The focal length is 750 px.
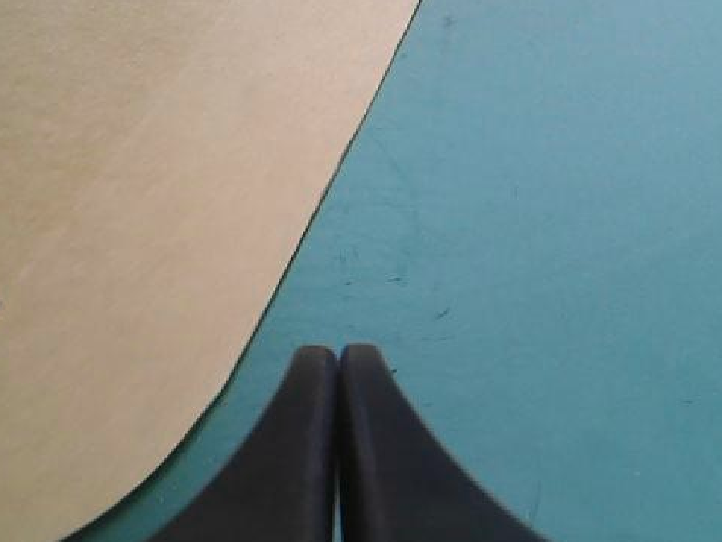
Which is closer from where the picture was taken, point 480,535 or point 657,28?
point 480,535

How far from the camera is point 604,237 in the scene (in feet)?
1.051

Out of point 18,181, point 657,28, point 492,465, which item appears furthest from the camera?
point 657,28

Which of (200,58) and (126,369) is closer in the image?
(126,369)

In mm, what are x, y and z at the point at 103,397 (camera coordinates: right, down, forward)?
(-92, 45, 272)

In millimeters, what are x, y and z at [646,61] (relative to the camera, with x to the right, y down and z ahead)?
(145, -107, 384)

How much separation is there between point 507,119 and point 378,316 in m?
0.127

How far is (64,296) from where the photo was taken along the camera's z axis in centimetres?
29.3

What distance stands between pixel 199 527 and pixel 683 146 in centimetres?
33.2

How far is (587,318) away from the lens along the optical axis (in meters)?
0.298

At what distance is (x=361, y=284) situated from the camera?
302 millimetres

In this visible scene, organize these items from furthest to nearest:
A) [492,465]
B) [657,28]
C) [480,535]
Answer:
[657,28] → [492,465] → [480,535]

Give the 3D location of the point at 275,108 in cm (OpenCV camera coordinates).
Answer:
(-4.1, -7.8, 35.5)

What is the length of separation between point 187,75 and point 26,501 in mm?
208

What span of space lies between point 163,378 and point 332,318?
0.067 meters

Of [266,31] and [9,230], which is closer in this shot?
[9,230]

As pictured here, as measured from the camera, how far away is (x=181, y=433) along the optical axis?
26.6cm

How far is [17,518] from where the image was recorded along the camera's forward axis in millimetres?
248

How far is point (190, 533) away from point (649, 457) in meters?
0.230

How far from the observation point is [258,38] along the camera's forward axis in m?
0.381

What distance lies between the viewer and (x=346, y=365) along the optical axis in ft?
0.364

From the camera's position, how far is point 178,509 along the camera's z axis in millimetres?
253

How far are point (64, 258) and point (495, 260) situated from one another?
17.6 centimetres
